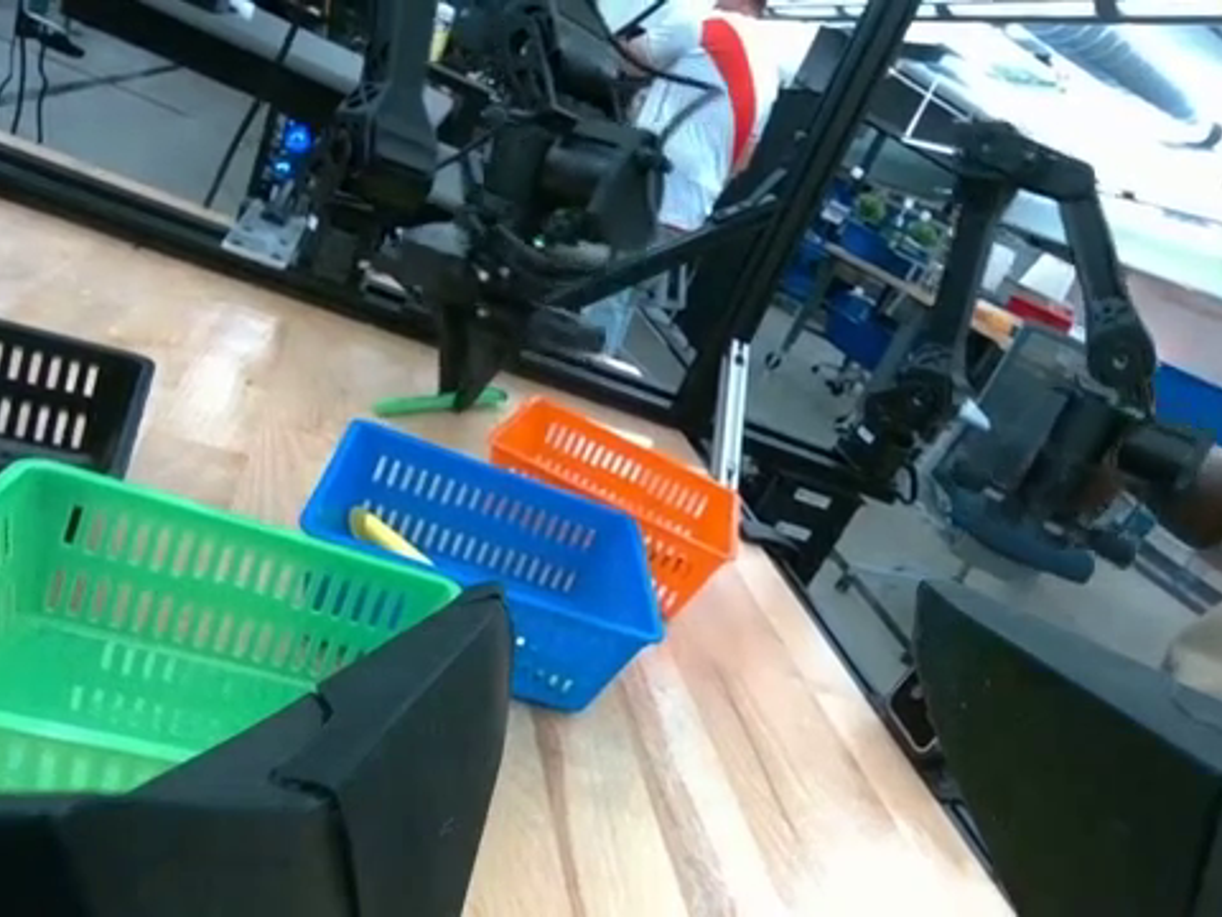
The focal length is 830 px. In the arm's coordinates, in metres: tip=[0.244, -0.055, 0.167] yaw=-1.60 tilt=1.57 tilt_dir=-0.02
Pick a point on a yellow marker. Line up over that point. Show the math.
Yellow marker: at (367, 526)
Spot straight below the gripper: below the image
Error right in the image ≈ -0.083 m
Error up in the image ≈ 0.257 m
Image right, in the arm's axes = (cos(yaw), sin(yaw)) = (cos(-1.60), sin(-1.60)) = (-0.029, -1.000)
Image up, in the arm's axes = (-sin(yaw), cos(yaw)) = (1.000, -0.029)
Move = error right * image right + error up * image up = -0.083 * (-0.029, -1.000) + 0.257 * (1.000, -0.029) = (0.259, 0.076) m
Target = tip + move = (0.244, -0.055) + (0.259, 0.076) = (0.503, 0.021) m
Distance to move = sqrt(0.259^2 + 0.076^2) = 0.270 m
Lined up before the move (within 0.02 m)? 0.270 >= 0.02, so no
